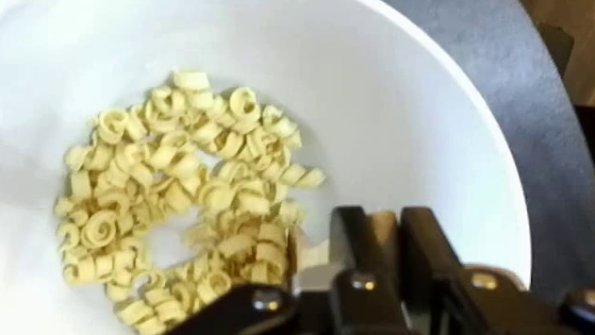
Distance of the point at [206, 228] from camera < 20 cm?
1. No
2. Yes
1.

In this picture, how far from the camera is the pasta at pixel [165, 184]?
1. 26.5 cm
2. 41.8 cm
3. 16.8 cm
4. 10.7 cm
2.

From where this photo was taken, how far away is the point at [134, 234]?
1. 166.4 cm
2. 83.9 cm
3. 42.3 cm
3.

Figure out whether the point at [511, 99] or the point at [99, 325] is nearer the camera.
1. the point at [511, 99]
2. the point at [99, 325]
2.

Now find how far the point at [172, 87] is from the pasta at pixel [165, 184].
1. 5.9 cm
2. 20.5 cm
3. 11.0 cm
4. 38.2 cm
1.

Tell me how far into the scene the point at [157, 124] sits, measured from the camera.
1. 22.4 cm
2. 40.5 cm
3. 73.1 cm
2.

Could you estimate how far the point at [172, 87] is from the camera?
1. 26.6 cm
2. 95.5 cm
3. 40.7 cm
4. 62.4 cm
3.

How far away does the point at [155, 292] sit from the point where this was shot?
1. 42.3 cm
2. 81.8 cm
1.

